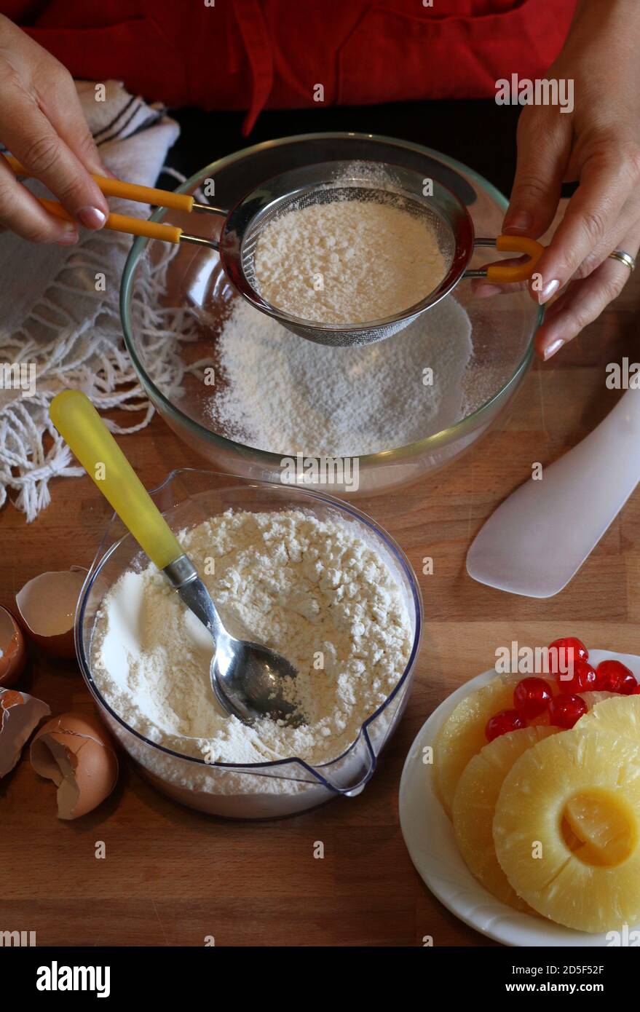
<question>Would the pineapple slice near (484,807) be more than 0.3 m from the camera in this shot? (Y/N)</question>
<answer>Y</answer>
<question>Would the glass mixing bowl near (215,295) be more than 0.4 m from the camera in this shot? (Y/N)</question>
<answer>Y</answer>
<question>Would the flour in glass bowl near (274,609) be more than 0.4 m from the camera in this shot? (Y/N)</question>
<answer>Y</answer>
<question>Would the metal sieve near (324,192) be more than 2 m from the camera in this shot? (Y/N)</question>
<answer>N</answer>
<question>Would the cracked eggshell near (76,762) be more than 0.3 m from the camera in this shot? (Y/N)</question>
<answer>Y</answer>
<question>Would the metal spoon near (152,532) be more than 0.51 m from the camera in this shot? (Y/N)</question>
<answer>Y</answer>
